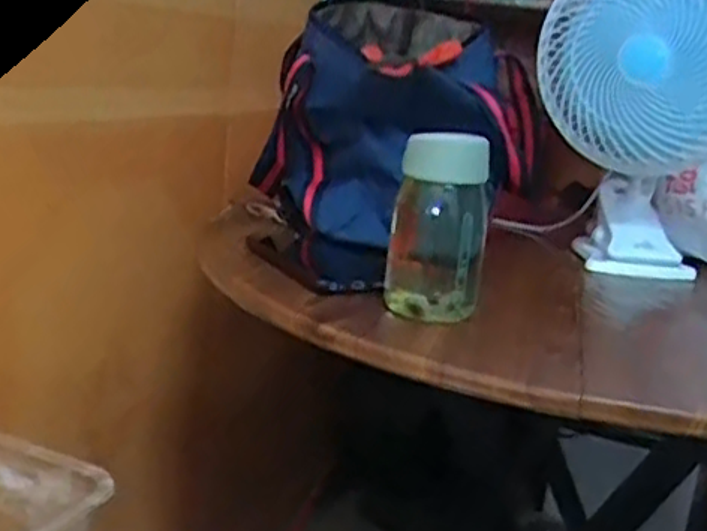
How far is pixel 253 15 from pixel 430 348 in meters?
0.57

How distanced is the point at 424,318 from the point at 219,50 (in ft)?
1.80

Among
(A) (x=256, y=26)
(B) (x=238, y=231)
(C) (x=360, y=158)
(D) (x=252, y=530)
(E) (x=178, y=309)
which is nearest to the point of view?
(C) (x=360, y=158)

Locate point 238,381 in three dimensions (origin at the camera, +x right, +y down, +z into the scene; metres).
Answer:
(-0.171, 0.174, 1.289)

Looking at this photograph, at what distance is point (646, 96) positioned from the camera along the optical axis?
2.274 feet

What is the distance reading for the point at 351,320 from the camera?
2.064 feet

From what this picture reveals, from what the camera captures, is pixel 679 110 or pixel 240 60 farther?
pixel 240 60

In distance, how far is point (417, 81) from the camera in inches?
28.24

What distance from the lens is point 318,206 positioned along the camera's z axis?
84.1 centimetres

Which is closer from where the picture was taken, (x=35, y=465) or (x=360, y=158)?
(x=35, y=465)

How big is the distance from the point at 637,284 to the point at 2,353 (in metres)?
0.62

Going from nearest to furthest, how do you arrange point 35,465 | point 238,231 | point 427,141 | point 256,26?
point 35,465, point 427,141, point 238,231, point 256,26

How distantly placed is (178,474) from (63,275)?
0.59 metres

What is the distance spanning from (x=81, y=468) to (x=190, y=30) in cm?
65.6

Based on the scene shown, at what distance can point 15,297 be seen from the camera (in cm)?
84.7

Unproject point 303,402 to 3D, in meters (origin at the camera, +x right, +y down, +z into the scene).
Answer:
(-0.077, 0.210, 1.321)

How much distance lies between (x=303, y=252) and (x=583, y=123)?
0.976ft

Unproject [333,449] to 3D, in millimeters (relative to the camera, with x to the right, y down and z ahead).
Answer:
(-32, 291, 1367)

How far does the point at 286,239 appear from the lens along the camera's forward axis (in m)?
0.89

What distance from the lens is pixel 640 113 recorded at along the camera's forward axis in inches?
27.77

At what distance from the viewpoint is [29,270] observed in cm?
84.4

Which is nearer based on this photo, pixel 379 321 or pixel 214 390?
pixel 379 321

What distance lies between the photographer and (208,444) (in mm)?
1340
